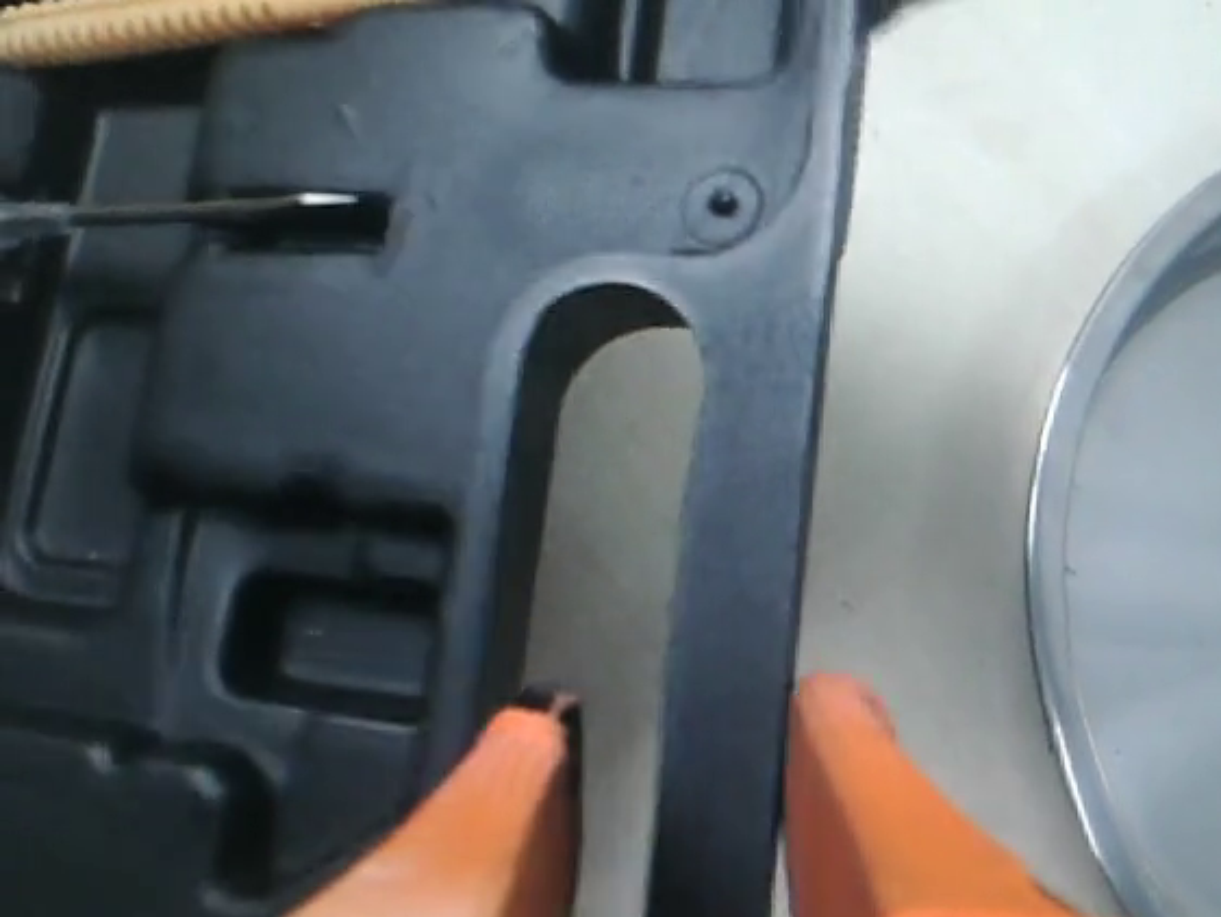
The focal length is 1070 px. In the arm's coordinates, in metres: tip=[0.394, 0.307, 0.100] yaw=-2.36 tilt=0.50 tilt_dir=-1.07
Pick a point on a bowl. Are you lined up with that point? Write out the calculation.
Bowl: pixel (1217, 609)
Going straight down, the gripper lands at: (687, 759)
Offset right in the image ≈ 0.153 m
Offset up in the image ≈ 0.020 m
Image right, in the arm's axes = (cos(yaw), sin(yaw)) = (cos(-2.36), sin(-2.36)) = (-0.710, -0.704)
Image up, in the arm's axes = (-sin(yaw), cos(yaw)) = (0.704, -0.710)
Move = offset right * image right + offset up * image up = 0.153 * (-0.710, -0.704) + 0.020 * (0.704, -0.710) = (-0.095, -0.122) m
New position = tip + move = (0.394, 0.307) + (-0.095, -0.122) = (0.299, 0.185) m
Length of the move = sqrt((-0.095)^2 + (-0.122)^2) = 0.155 m
Lined up (within 0.02 m)? 0.155 >= 0.02, so no
